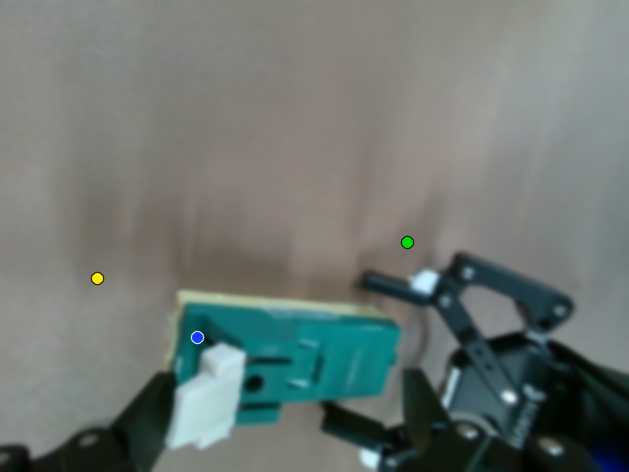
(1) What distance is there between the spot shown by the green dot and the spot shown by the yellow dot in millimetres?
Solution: 173 mm
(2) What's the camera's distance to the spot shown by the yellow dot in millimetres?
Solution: 169 mm
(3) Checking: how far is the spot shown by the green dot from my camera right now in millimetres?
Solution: 242 mm
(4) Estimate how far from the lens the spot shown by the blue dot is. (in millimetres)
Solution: 164 mm
